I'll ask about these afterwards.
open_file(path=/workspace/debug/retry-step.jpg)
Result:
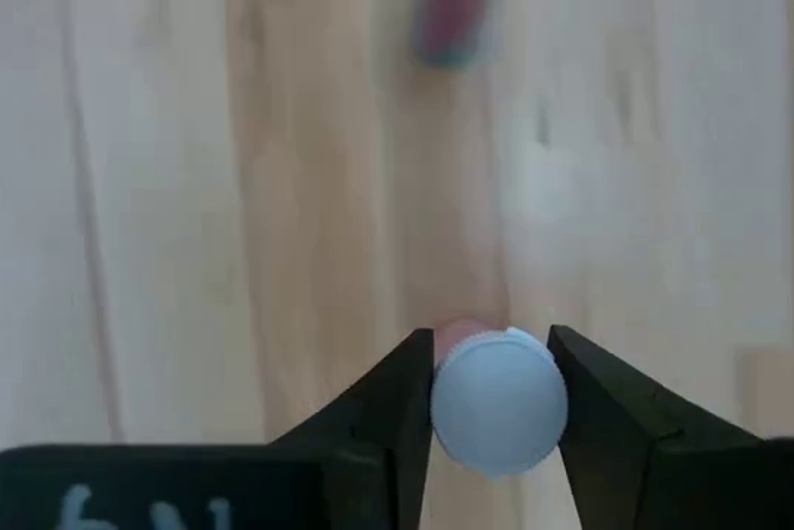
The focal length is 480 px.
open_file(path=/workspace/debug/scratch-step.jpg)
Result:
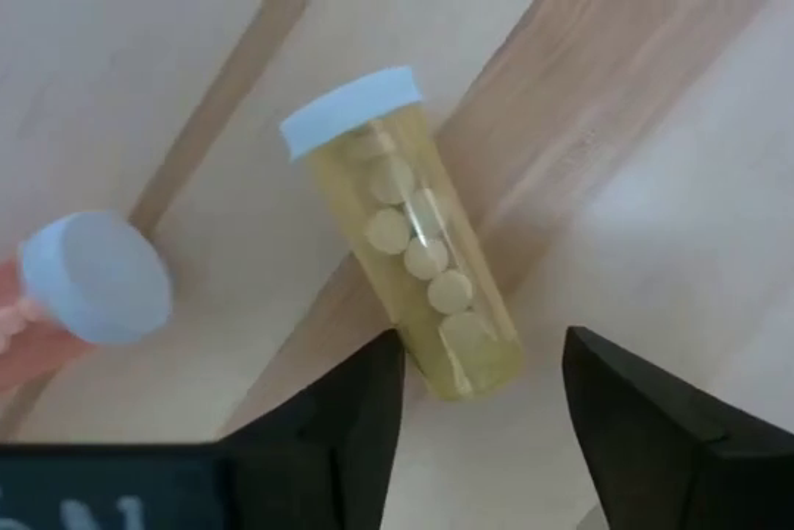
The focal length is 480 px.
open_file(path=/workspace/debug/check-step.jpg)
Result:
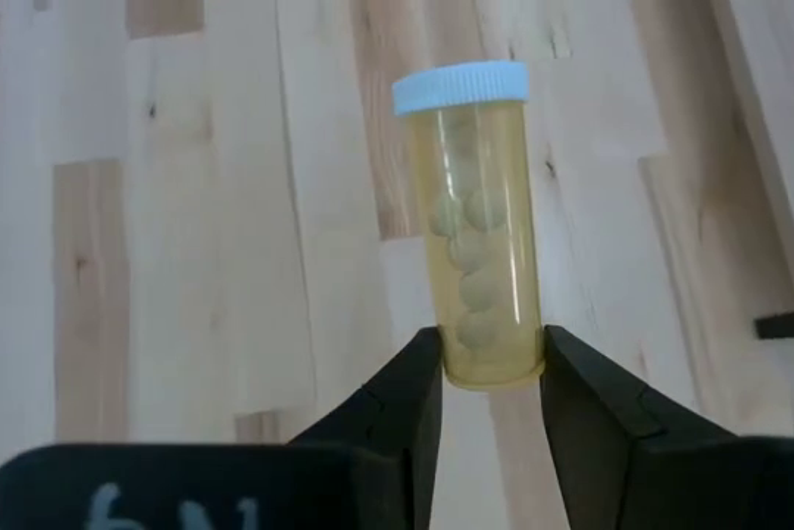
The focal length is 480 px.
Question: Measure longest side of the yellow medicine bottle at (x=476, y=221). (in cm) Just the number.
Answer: 6.7

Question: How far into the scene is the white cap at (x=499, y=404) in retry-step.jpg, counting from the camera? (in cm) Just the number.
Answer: 8.6

